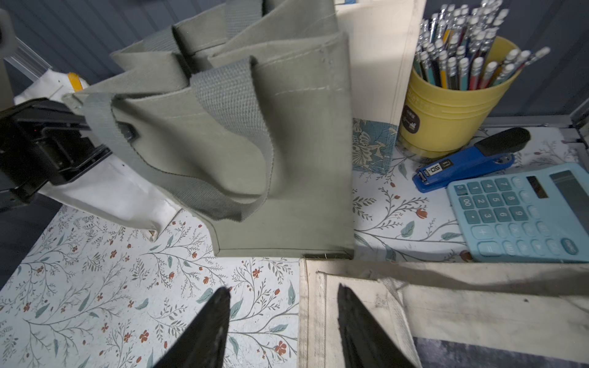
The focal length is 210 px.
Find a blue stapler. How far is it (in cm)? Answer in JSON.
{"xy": [468, 162], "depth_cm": 31.8}
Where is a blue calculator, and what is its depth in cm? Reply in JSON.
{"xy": [522, 210], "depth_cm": 28.8}
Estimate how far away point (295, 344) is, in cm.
29.8
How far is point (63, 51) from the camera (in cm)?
50.9
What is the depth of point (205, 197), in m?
0.200
